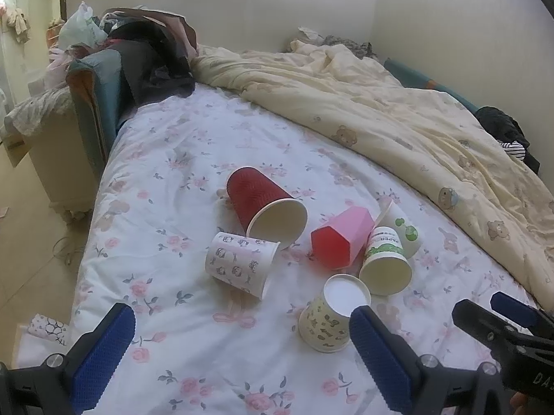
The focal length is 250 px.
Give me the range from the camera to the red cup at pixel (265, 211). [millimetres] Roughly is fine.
293 mm, roughly.
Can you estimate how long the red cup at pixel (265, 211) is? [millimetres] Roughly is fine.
Estimated 131 mm.
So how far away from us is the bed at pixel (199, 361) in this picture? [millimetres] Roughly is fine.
About 231 mm from the camera.
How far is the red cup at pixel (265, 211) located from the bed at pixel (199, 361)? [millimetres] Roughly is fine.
181 mm
